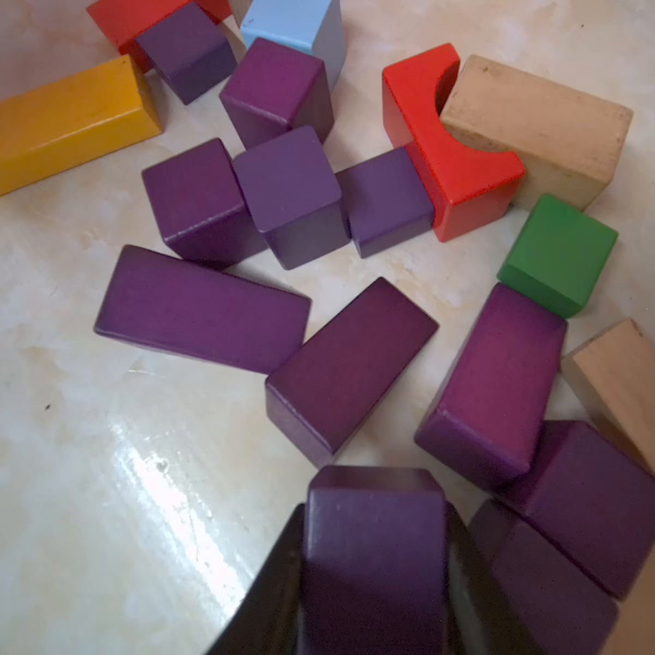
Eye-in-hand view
[request] How broad is the green block at pixel (561,251)?
[reply] 2.9 cm
[request] Distance of the orange block at pixel (470,180) relative to the light blue block at pixel (299,23)?
[reply] 8.8 cm
[request] Which is further off, the tan plank at pixel (645,410) or the light blue block at pixel (299,23)?
[reply] the light blue block
